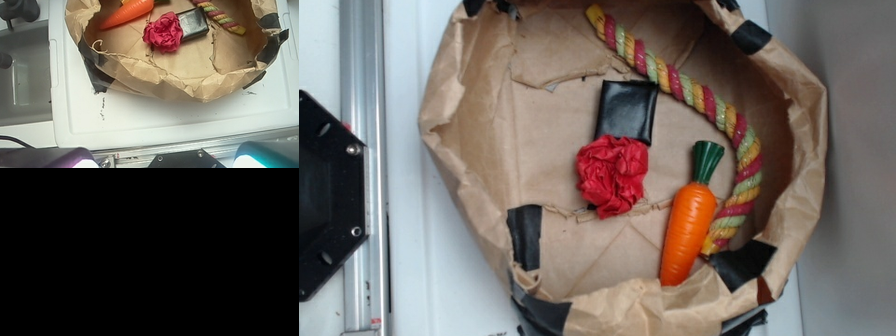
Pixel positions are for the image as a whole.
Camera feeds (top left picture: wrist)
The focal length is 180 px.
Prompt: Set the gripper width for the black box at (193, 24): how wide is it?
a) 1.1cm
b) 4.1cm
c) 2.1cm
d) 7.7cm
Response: b

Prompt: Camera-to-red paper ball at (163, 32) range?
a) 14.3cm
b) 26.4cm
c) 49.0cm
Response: b

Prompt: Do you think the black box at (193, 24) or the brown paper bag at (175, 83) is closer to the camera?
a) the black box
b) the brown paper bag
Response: b

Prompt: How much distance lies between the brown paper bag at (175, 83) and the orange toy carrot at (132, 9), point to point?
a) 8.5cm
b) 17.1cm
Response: b

